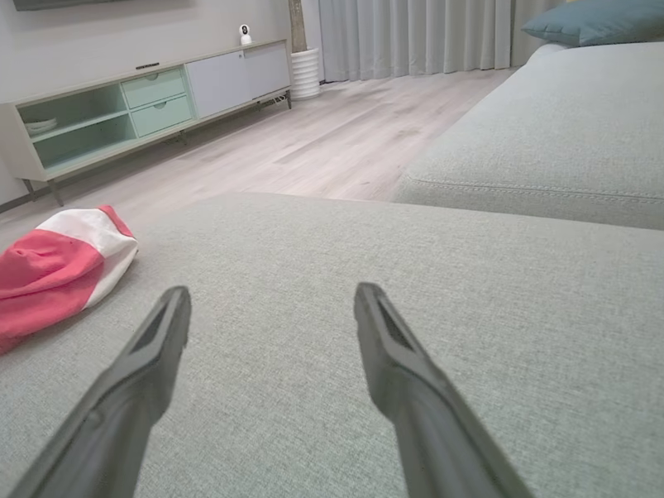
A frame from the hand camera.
- closer to camera: point (380, 376) or point (133, 169)?
= point (380, 376)
- Distance of the garment near (34, 282) from the lens, in cm? Leave out the unit.
= 29.8
- Depth order question: does point (156, 247) come after point (310, 134) going away from the camera? (Y/N)
= N
- Compute the depth of point (323, 323) in camera coordinates. (in cm) Leave out the unit.
= 26.5
